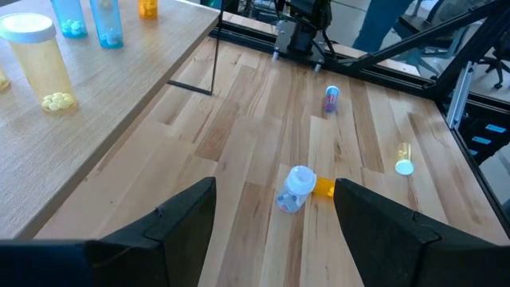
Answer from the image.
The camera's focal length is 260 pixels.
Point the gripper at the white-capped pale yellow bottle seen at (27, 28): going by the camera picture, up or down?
Up, in the image.
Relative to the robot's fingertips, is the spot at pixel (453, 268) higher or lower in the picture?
In the picture, the spot at pixel (453, 268) appears lower than the robot's fingertips.
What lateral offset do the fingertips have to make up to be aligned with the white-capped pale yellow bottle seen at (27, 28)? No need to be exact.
Something like 14 cm to the left.
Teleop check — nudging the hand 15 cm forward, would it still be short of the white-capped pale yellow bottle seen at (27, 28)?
nope
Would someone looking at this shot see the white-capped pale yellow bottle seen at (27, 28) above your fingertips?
Yep.
